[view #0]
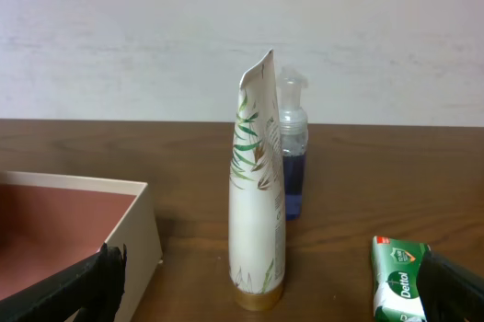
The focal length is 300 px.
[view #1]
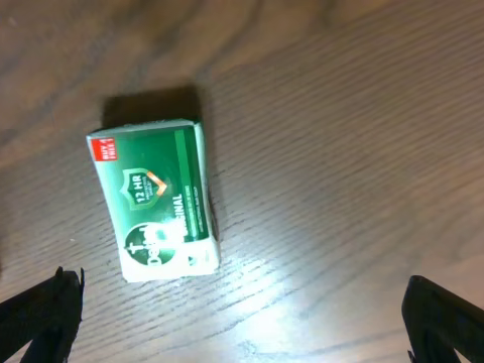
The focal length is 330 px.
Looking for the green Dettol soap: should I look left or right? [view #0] right
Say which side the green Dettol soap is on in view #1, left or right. left
